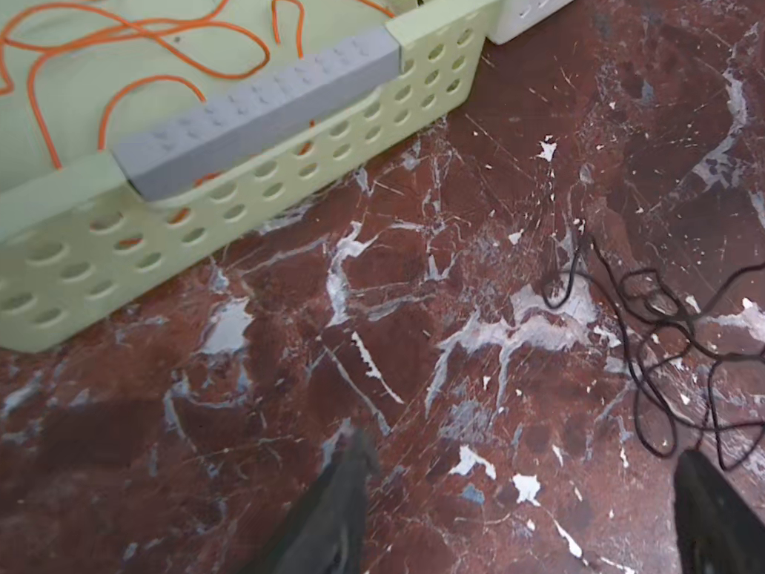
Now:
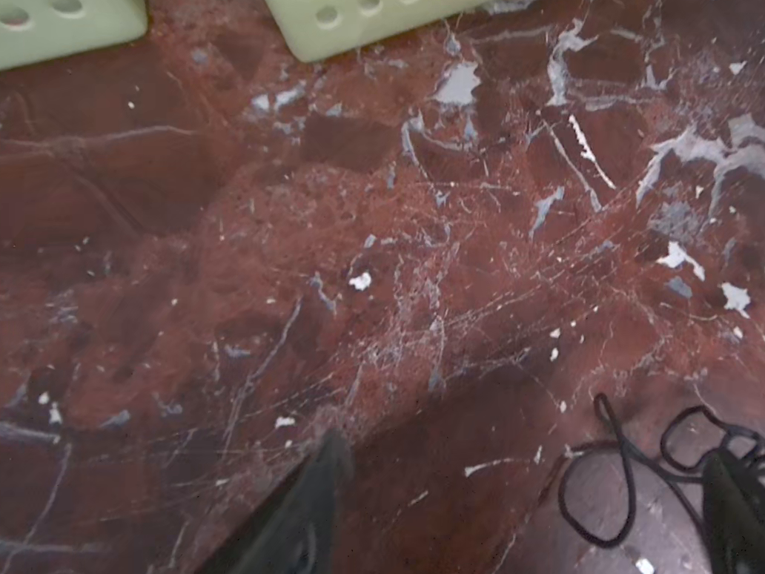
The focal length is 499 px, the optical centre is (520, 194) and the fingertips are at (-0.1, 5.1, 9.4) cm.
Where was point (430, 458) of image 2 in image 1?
out of view
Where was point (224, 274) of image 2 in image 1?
out of view
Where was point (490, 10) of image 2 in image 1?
[261, 231]
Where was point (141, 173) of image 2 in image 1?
out of view
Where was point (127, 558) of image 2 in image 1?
out of view
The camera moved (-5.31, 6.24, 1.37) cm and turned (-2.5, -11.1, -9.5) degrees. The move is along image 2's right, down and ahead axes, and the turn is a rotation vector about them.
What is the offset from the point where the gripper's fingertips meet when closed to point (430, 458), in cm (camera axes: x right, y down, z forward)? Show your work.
Same point in image 1: out of view, so can't triangulate
Estimated depth ≈ 14.4 cm
Right of the camera ≈ -2.6 cm
Down from the camera ≈ 7.1 cm
Offset = (right, down, depth) - fingertips = (-2.6, 7.1, 14.4) - (-0.1, 5.1, 9.4) = (-2.5, 2.0, 5.0) cm
Between the fingers? no
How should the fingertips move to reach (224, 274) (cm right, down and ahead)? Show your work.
Same point in image 1: out of view, so can't triangulate
Estimated depth ≈ 15.6 cm
Right of the camera = (x - centre x) * depth / focal length = (224 - 520) * 15.6 / 499 = -9.3 cm
Down from the camera = (y - centre y) * depth / focal length = (274 - 194) * 15.6 / 499 = 2.5 cm
Offset = (right, down, depth) - fingertips = (-9.3, 2.5, 15.6) - (-0.1, 5.1, 9.4) = (-9.2, -2.6, 6.2) cm
Between the fingers? no
